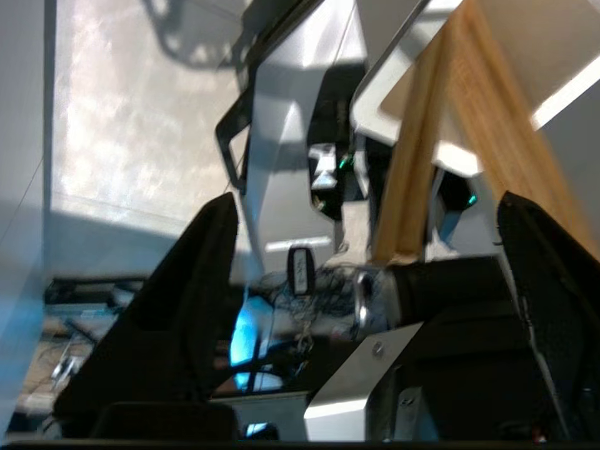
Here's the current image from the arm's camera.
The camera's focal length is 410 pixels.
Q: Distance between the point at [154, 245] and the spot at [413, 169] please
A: Around 1.138m, point to point.
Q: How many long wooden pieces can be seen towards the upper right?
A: There are two long wooden pieces.
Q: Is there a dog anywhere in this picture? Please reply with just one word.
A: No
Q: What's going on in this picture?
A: Dark gripper fingers frame a tilted view of a cluttered indoor area, with light wood, a white-edged panel, tangled cables, metal parts and a pale floor.
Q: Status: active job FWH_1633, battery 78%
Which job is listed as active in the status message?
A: The active job is FWH_1633.
